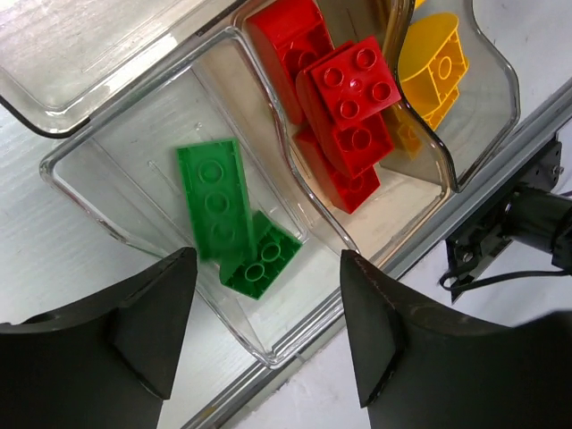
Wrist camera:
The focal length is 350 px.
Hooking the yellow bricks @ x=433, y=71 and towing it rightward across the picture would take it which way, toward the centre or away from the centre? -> Away from the centre.
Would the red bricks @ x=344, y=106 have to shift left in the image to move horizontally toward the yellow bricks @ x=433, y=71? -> No.
